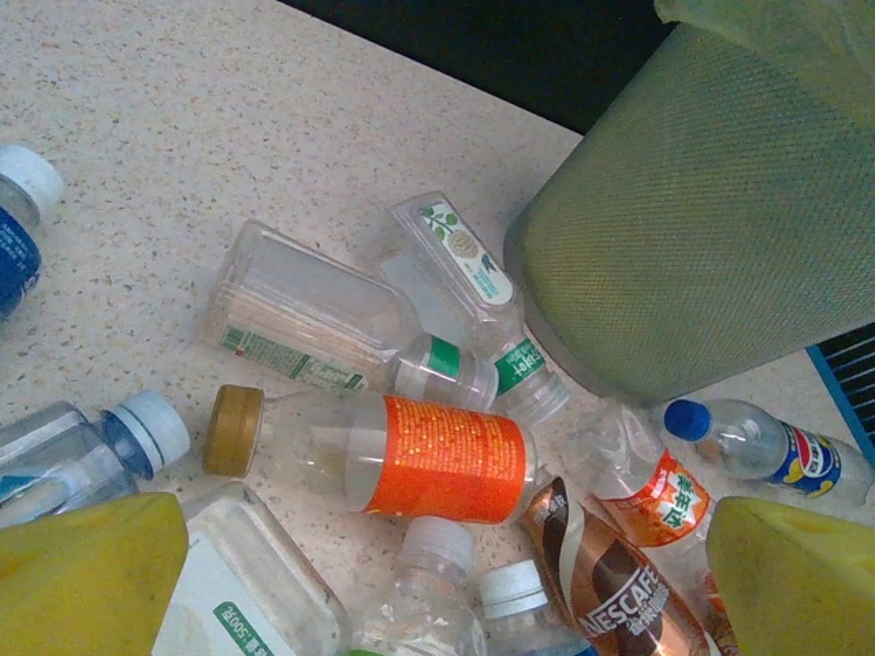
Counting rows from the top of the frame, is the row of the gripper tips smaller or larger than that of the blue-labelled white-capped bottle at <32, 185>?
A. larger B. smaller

A

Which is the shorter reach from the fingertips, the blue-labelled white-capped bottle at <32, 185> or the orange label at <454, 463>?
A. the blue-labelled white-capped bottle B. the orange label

B

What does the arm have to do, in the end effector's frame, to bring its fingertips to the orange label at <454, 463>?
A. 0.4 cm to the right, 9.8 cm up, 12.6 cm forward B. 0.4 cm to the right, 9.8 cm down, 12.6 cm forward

B

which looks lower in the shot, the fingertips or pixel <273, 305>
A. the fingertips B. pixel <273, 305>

A

